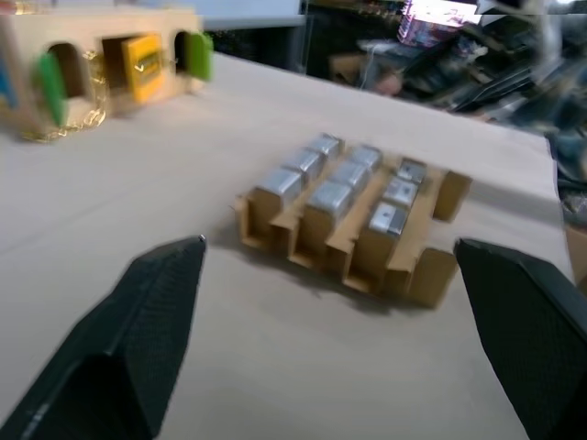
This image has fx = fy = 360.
Operator: I'd like the distance from the camera to the spot at (55, 40).
Robot: 0.408 m.
Operator: Are the camera and the spot at (323, 181) separated by more than 0.2 m? (yes/no)
Robot: Yes.
Operator: Ranking the spot at (153, 396) and the spot at (371, 324) by distance from the camera, which comes out farther?
Robot: The spot at (371, 324).
Operator: How much farther away does the spot at (360, 200) sit than the spot at (506, 286)?
Robot: 0.241 m.
